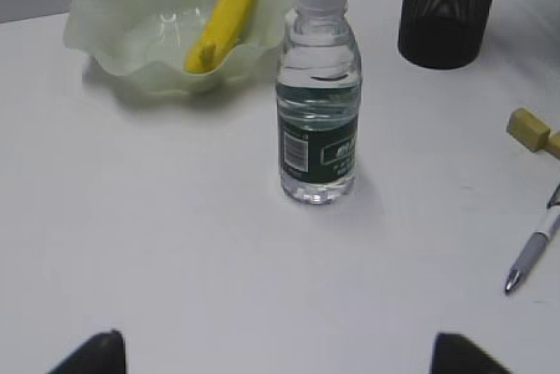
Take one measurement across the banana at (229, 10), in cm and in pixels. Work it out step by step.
Actual size: about 3.1 cm
Endpoints: (216, 3), (246, 19)
Size in the image = sqrt((246 - 216)^2 + (19 - 3)^2) = 34 px
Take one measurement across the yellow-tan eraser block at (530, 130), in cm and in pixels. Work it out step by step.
Actual size: about 3.4 cm
Endpoints: (512, 115), (545, 143)
Size in the image = sqrt((545 - 512)^2 + (143 - 115)^2) = 43 px
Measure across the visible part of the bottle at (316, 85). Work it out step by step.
Actual size: about 5.5 cm
Endpoints: (276, 85), (360, 85)
Size in the image = 360 - 276 = 84 px
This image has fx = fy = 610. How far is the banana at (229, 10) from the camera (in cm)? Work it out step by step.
Depth = focal length * actual size / size in the image = 610 * 3.1 / 34 = 55.6 cm
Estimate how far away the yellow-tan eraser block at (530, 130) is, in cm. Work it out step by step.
Depth = focal length * actual size / size in the image = 610 * 3.4 / 43 = 48.2 cm
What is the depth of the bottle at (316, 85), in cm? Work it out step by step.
Depth = focal length * actual size / size in the image = 610 * 5.5 / 84 = 39.9 cm
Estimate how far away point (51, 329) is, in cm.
40.4
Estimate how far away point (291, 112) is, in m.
0.408
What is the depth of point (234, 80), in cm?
57.1
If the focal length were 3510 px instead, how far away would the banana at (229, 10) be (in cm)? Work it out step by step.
Depth = focal length * actual size / size in the image = 3510 * 3.1 / 34 = 320.0 cm
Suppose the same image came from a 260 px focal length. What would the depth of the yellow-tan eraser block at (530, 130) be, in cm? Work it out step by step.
Depth = focal length * actual size / size in the image = 260 * 3.4 / 43 = 20.6 cm
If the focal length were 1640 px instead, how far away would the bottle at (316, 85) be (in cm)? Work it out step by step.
Depth = focal length * actual size / size in the image = 1640 * 5.5 / 84 = 107.4 cm
